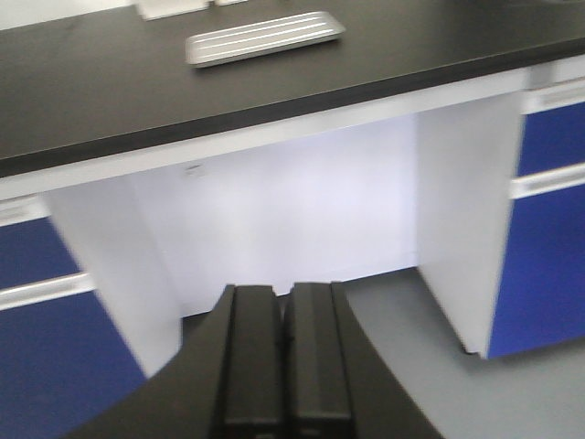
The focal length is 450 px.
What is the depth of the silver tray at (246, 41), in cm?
71.6
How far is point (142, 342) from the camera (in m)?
0.823
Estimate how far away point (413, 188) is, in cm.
112.5
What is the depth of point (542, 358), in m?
1.007
